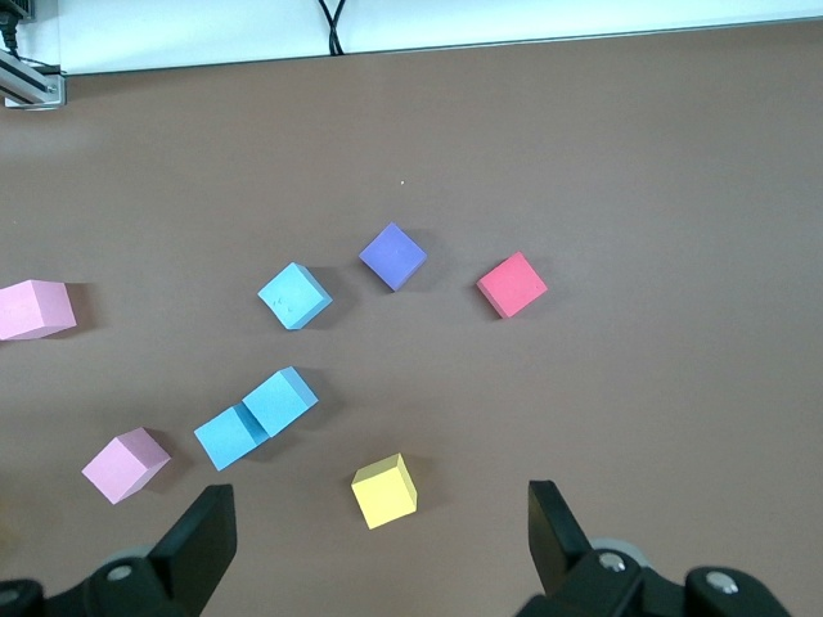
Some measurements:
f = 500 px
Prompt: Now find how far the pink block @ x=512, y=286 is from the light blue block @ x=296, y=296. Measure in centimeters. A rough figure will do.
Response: 27 centimetres

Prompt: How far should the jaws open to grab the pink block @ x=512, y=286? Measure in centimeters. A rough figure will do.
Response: 6 centimetres

